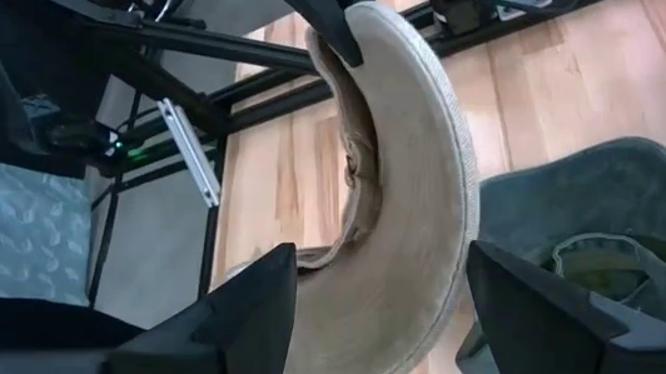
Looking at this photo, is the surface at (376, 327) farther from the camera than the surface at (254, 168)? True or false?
false

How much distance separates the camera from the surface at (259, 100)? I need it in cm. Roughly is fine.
59 cm

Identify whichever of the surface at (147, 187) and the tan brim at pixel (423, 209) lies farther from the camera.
the surface at (147, 187)

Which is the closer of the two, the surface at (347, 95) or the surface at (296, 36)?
the surface at (347, 95)

